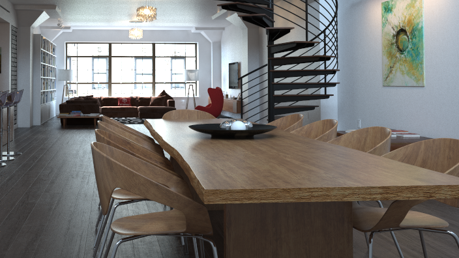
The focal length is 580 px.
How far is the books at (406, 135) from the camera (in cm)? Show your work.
Edges: (396, 134), (420, 135)
Actual span ≈ 29.1 cm
Apparent span = √((420 - 396)² + (135 - 134)²) = 24 px
Distance = focal length × actual span / apparent span = 580 × 29.1 / 24 = 703.2 cm
